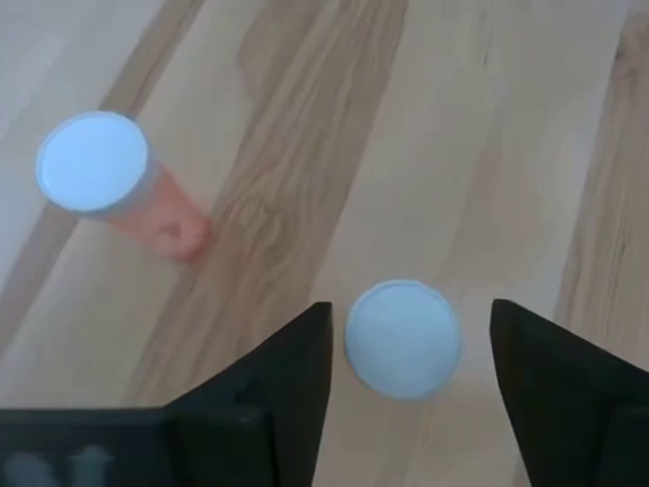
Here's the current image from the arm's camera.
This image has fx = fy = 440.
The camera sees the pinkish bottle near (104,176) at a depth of 10.6 centimeters.
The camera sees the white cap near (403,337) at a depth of 9.5 centimeters.
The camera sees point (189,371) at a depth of 15.3 centimeters.
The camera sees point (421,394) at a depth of 9.1 centimeters.
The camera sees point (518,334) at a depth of 8.3 centimeters.
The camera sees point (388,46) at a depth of 18.7 centimeters.
